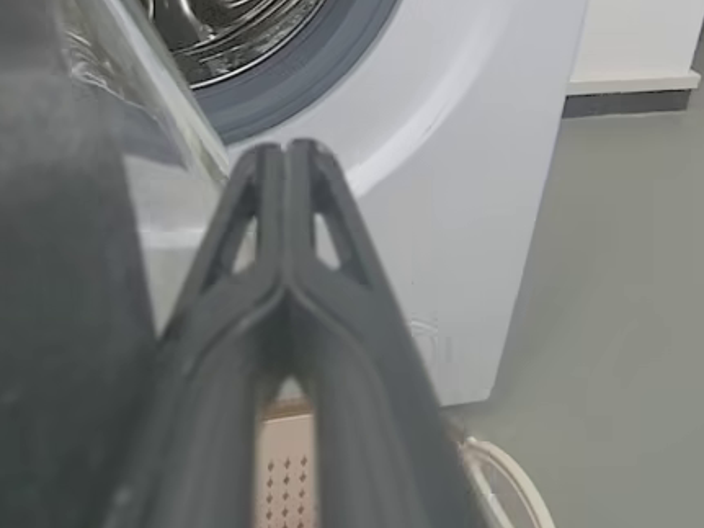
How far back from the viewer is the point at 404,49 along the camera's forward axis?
0.57 m

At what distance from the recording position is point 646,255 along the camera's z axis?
1.07 metres

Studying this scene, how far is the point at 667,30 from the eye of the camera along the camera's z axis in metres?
1.33

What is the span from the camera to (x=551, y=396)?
2.839 ft

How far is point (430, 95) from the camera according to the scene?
0.59 m

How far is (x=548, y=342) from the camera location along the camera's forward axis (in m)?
0.93

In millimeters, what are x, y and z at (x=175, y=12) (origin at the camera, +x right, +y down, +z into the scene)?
(-202, -286, 876)

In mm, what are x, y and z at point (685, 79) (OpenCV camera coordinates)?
(580, -321, 1396)

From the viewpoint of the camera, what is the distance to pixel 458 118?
59.5 cm

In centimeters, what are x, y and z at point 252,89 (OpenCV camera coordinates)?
(-7.3, -12.6, 56.9)

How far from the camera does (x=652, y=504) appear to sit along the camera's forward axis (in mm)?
773

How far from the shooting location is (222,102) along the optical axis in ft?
1.86

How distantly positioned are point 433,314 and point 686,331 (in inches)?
15.81
